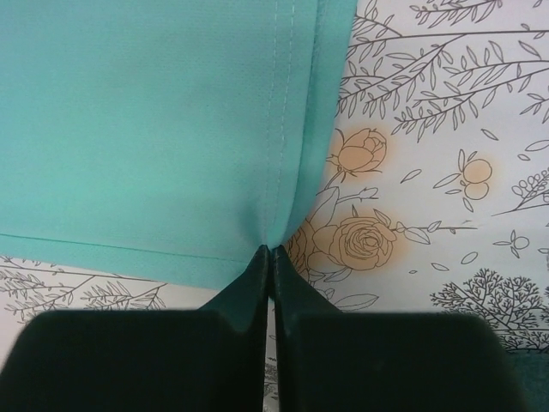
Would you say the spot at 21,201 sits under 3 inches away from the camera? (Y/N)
N

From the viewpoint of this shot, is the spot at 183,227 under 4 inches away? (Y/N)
N

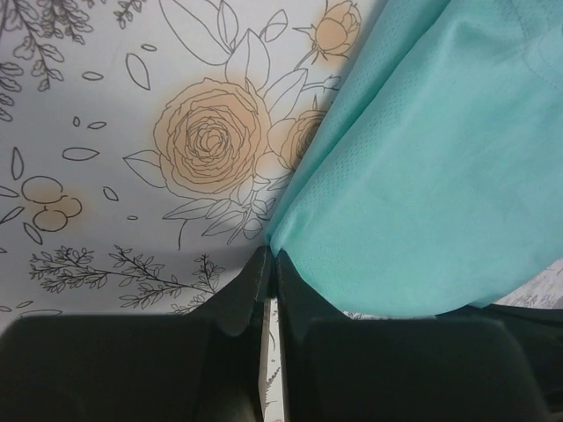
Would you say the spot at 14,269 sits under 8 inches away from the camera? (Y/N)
Y

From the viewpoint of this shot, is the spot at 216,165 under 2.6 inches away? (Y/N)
N

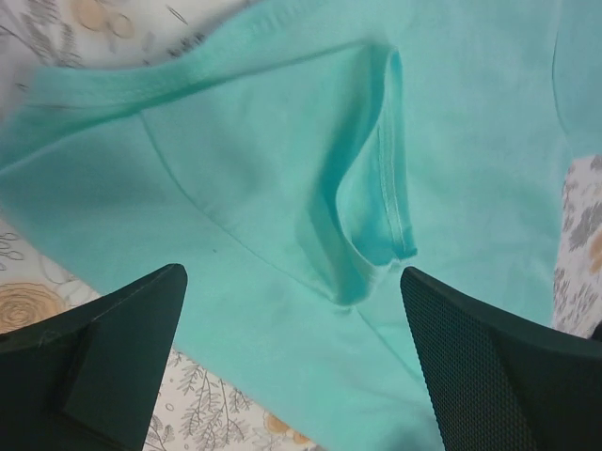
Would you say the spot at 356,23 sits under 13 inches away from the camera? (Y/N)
Y

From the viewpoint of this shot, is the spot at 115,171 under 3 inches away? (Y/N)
N

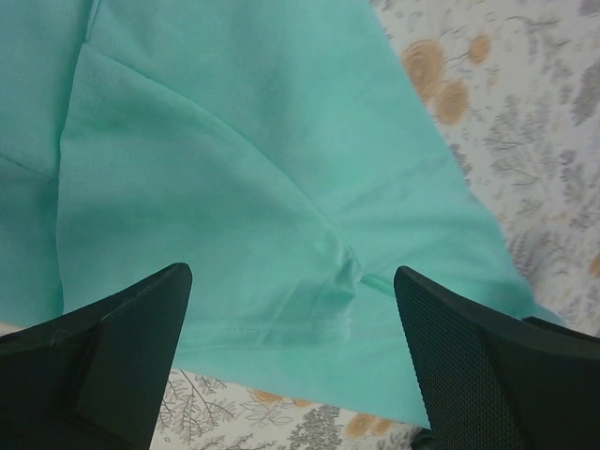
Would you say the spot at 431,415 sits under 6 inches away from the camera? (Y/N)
Y

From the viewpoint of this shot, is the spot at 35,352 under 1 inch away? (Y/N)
N

